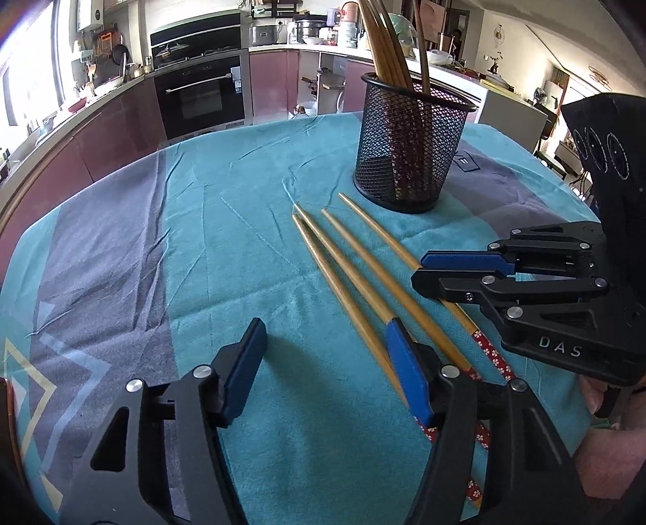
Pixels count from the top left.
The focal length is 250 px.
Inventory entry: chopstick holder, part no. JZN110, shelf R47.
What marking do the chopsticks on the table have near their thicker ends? They have red sections with a small light-coloured pattern.
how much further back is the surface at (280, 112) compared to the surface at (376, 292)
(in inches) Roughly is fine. ~75 inches
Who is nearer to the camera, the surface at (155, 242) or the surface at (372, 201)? The surface at (155, 242)
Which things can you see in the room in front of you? I can see a cloth-covered table, loose chopsticks, a black holder with more sticks in it, gripper jaws, and a kitchen with counters, cabinets and an oven.
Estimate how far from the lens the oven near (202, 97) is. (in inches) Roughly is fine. ~63 inches
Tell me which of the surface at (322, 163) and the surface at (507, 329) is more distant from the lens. The surface at (322, 163)
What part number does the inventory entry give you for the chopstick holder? Part no. JZN110
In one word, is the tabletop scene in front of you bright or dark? Bright.
